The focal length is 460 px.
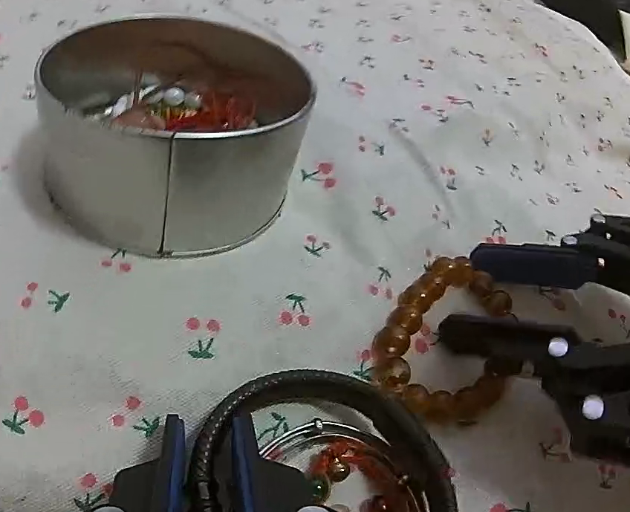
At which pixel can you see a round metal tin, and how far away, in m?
[175,173], 0.124 m

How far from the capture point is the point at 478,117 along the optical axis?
0.26m

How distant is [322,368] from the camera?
0.14 meters

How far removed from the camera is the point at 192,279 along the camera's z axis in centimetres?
14.5

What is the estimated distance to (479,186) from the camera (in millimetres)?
230

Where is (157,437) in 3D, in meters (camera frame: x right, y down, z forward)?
(-0.041, 0.049, 0.111)

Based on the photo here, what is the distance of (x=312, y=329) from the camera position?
0.493 ft

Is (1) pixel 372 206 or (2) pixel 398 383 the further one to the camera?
(1) pixel 372 206

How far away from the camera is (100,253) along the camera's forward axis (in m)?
0.14

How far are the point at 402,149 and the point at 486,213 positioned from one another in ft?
0.17

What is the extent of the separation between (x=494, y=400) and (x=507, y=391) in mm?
13

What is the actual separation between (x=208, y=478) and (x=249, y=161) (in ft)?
0.29

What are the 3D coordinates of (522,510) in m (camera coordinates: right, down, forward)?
(0.079, 0.083, 0.132)

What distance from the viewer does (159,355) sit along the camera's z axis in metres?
0.12

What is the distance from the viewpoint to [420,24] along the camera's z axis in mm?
330

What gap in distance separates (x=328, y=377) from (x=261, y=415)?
0.074ft

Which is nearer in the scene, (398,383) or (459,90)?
(398,383)

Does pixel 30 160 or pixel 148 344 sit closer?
pixel 148 344

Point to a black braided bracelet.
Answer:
(354,385)
